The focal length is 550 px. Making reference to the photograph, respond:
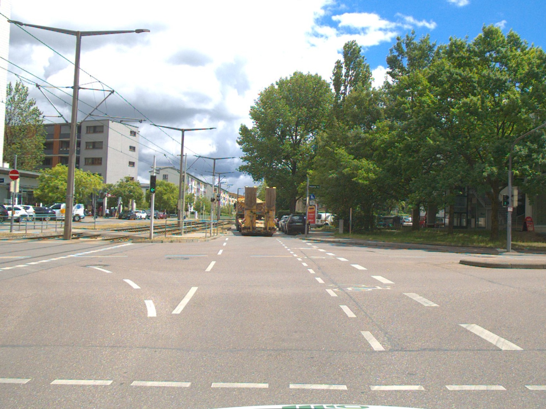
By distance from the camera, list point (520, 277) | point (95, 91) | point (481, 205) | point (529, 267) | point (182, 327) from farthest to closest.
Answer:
point (481, 205) > point (95, 91) > point (529, 267) > point (520, 277) > point (182, 327)

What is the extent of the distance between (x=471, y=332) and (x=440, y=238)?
30.2 meters

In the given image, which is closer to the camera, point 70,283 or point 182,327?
point 182,327

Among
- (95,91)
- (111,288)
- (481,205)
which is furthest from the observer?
(481,205)

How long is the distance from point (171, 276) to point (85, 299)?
3.41 meters

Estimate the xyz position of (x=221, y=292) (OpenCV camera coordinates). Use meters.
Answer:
(-0.96, 1.58, 10.39)

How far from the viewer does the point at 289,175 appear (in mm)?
77408

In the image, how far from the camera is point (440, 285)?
38.3 feet

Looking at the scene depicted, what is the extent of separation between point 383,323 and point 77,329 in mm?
3988

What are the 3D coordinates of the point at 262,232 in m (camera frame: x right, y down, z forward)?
(-0.76, 1.98, 40.18)

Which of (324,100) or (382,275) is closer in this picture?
(382,275)

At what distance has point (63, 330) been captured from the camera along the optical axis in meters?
6.87

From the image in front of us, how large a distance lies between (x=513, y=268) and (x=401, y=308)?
8.67 meters

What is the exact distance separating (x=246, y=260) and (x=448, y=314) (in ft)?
32.4

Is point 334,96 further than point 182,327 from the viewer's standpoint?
Yes

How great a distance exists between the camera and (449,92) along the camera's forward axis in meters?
32.9

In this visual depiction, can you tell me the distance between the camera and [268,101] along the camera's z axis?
255 feet

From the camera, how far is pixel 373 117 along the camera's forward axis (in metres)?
44.0

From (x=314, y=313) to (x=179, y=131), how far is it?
50.3 metres

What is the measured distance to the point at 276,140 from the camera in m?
75.4

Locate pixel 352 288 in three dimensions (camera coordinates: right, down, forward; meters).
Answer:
(1.63, 1.64, 11.25)

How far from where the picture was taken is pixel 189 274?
13.3 m

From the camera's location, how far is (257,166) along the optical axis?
76602 millimetres
